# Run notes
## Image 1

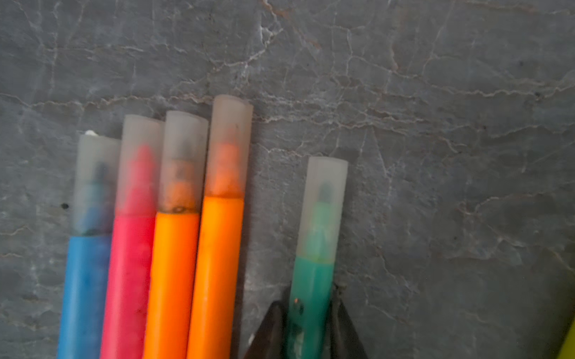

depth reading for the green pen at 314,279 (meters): 0.085
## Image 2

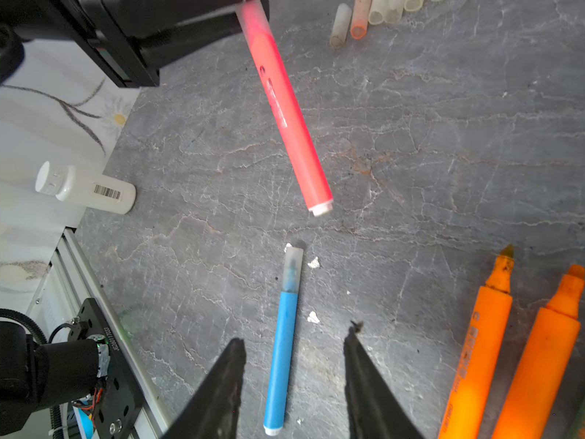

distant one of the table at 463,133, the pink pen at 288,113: table
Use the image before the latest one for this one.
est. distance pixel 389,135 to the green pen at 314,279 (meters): 0.061
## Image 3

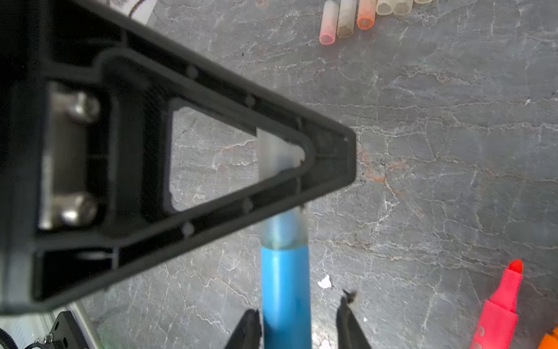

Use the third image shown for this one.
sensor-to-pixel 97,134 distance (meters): 0.071
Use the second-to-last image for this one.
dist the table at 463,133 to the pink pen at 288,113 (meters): 0.131
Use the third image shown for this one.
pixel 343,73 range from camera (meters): 0.247
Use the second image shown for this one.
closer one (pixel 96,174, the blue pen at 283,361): blue pen at 283,361
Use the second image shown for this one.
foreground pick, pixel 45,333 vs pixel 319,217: pixel 319,217
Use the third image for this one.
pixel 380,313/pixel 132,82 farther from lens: pixel 380,313
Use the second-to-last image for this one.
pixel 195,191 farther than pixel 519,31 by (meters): 0.148
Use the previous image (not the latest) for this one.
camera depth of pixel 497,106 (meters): 0.170
